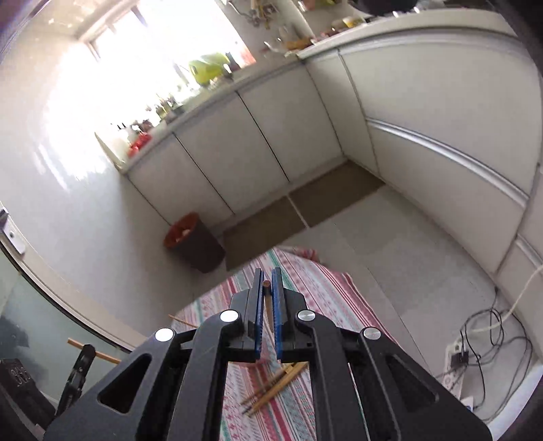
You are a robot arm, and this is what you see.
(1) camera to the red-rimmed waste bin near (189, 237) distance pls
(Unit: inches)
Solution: 41
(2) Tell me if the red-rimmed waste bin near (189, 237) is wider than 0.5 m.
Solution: No
